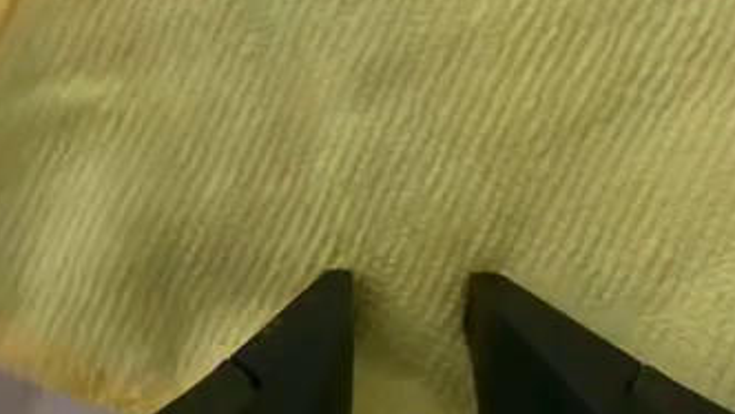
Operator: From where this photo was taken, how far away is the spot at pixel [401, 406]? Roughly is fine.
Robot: around 0.10 m
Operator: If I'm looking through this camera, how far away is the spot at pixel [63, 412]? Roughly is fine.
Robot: around 0.12 m
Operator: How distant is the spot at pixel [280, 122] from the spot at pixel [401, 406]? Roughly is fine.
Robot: around 0.04 m
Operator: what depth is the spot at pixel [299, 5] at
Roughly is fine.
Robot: around 0.11 m
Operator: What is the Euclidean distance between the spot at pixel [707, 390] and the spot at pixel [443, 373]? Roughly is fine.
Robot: around 0.04 m
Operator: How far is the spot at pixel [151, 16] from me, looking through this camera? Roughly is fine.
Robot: around 0.11 m
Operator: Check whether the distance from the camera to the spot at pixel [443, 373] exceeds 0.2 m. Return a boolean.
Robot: false
